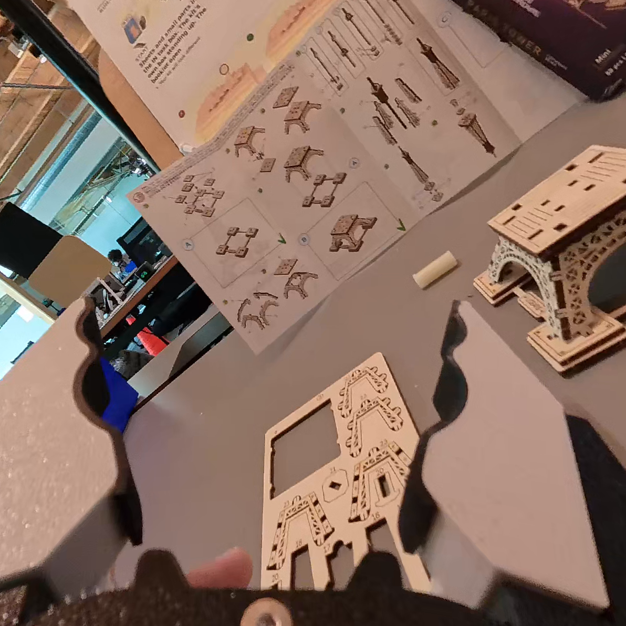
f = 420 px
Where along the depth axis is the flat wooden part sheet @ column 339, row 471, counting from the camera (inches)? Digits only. 7.7
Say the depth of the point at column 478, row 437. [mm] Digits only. 83
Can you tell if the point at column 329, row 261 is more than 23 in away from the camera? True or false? False
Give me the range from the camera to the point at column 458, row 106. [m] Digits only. 0.319
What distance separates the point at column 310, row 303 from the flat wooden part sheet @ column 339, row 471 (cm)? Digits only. 17.9
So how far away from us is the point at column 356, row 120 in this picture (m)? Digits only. 0.334
